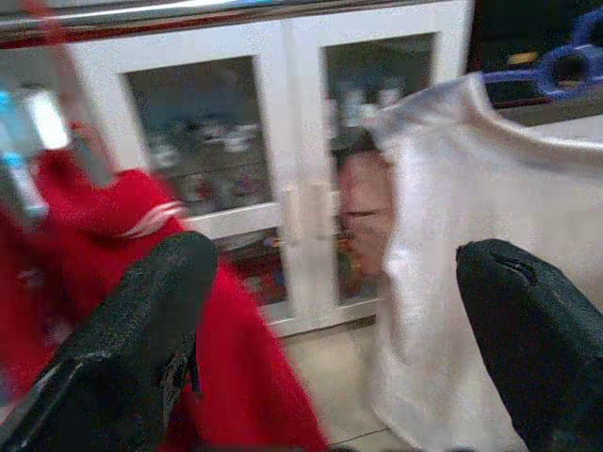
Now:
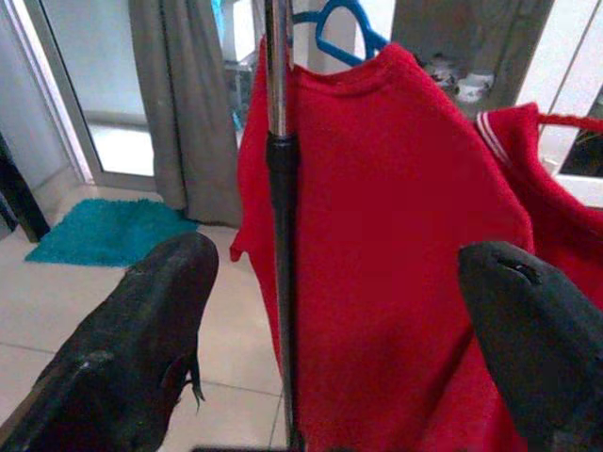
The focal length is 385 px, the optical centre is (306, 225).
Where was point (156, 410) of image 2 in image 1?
on the gripper
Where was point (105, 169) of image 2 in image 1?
out of view
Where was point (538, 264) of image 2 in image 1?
on the gripper
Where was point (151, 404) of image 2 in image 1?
on the gripper
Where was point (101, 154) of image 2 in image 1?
out of view
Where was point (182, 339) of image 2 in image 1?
on the gripper
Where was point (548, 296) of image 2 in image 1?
on the gripper
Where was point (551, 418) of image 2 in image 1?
on the gripper
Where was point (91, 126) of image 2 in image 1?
out of view
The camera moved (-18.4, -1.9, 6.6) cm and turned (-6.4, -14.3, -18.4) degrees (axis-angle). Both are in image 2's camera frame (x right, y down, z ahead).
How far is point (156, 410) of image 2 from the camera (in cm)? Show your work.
Same point in image 1: it moves with the camera, so can't triangulate
Depth ≈ 6.7 cm
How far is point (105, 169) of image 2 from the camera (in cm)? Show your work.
Same point in image 1: out of view, so can't triangulate
Depth ≈ 136.9 cm
